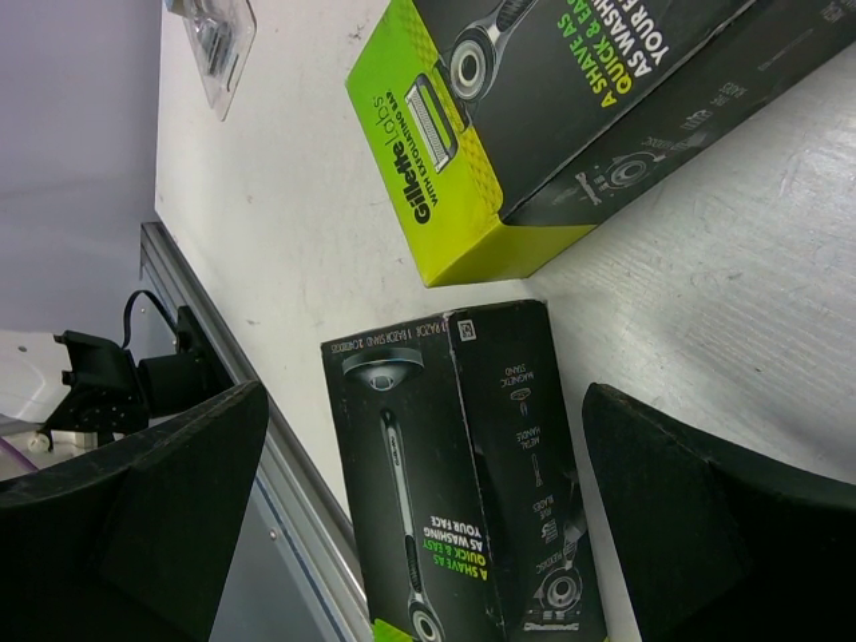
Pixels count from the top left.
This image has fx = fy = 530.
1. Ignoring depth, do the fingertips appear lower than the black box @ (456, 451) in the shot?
No.
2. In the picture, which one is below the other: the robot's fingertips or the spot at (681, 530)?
The spot at (681, 530).
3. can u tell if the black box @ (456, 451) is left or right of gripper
Right.
